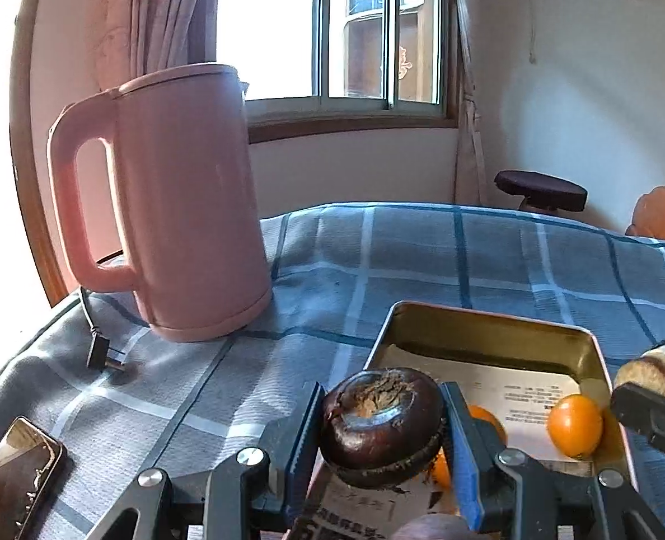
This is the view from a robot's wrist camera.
Q: So is the stool near (x=539, y=191) further from the camera than 120 centimeters, would you say?
A: yes
Q: Give me the range from the camera to the gold metal tray near (x=491, y=320). (in cm) Digits only.
A: 22.0
Q: The pink kettle near (x=172, y=202) nearer to the lens than the point at (x=454, y=101)?
A: yes
Q: Straight-line distance, the point at (x=163, y=426) to the point at (x=335, y=319) in cm? Digits only.
A: 16.6
Q: How much distance separates the camera from the point at (x=249, y=393) in cm? Digits only.
A: 22.5
Q: Give me the direct distance from the pink kettle near (x=172, y=202) to the gold metal tray near (x=491, y=320). (in cm) Digits only.
A: 25.4
Q: Is the point at (x=163, y=426) less than 50 centimeters out from the lens?
A: yes
Q: Please report the distance between the lens and the point at (x=98, y=290). (in cm) Digits only.
A: 24.6
